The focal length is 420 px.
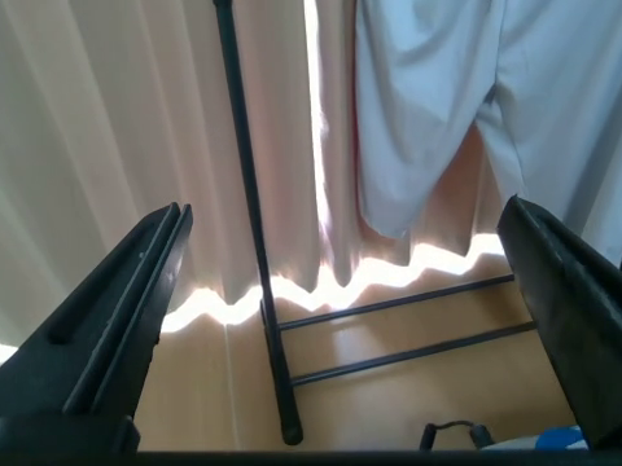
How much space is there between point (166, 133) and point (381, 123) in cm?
42.5

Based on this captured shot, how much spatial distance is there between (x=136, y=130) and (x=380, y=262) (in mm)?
681

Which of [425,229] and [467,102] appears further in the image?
[425,229]

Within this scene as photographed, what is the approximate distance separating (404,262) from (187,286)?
571mm

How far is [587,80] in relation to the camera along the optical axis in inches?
23.32

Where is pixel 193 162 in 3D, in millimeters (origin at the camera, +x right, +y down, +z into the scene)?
(-239, -145, 858)

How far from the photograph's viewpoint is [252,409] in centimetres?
88.2

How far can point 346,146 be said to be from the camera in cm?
87.8

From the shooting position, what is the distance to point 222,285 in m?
1.035

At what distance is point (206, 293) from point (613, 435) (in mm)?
1052

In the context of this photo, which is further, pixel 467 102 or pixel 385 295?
pixel 385 295

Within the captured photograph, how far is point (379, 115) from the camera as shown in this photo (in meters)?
0.806

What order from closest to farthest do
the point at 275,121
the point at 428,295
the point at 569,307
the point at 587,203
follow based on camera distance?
the point at 569,307 < the point at 587,203 < the point at 275,121 < the point at 428,295

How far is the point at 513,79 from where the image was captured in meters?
0.643

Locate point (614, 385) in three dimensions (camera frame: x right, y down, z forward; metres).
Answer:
(0.072, 0.036, 0.099)

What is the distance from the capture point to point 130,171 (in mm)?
819

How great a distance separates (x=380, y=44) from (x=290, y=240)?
19.41 inches

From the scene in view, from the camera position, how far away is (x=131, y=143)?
0.797 meters

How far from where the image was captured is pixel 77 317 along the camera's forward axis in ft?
0.337

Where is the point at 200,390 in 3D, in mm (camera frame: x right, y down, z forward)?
(-244, 345, 926)

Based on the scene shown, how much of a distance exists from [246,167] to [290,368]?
500mm

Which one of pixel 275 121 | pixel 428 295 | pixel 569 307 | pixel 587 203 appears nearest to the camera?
pixel 569 307

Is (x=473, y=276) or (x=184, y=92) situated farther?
(x=473, y=276)
